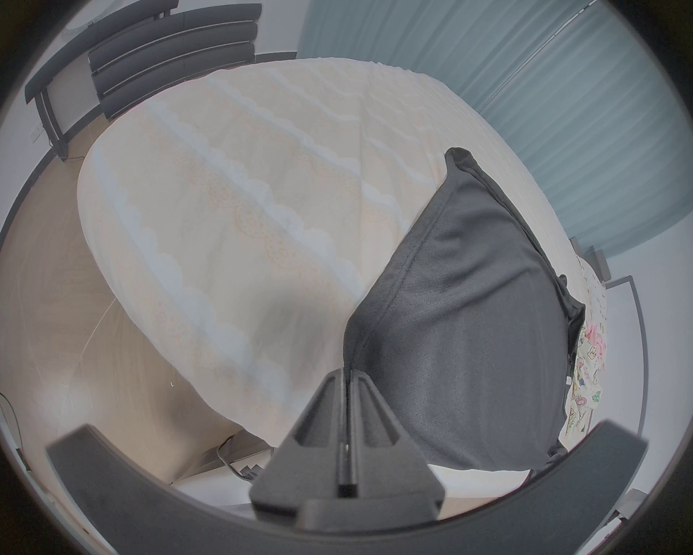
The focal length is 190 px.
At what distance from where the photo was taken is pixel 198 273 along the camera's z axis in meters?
0.089

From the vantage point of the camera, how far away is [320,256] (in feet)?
0.389

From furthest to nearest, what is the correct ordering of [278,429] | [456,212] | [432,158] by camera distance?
[432,158], [456,212], [278,429]

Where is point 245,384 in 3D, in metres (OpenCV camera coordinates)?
(-0.055, 0.059, 0.087)

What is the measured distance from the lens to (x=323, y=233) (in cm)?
12.4

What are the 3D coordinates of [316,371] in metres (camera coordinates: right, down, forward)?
(-0.016, 0.053, 0.097)

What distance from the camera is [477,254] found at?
0.538 ft

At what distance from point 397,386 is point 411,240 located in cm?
10.5

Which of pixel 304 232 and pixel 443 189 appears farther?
pixel 443 189

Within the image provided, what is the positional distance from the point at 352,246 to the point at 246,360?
97 millimetres

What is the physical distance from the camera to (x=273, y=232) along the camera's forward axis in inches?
4.43

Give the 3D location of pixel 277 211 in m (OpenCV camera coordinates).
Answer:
(-0.046, -0.044, 0.117)

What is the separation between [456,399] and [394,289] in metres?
0.100

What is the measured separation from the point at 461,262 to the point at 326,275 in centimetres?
12.1

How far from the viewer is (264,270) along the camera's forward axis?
4.08 inches

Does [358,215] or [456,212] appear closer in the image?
[358,215]

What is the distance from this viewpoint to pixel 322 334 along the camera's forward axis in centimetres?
10.5

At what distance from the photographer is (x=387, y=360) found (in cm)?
10.8

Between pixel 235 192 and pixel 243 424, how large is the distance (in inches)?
6.00

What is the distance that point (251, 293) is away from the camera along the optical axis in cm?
9.8

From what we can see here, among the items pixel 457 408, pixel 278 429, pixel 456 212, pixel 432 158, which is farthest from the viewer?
pixel 432 158

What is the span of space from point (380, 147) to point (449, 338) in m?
0.205

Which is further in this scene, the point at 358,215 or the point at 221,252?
the point at 358,215
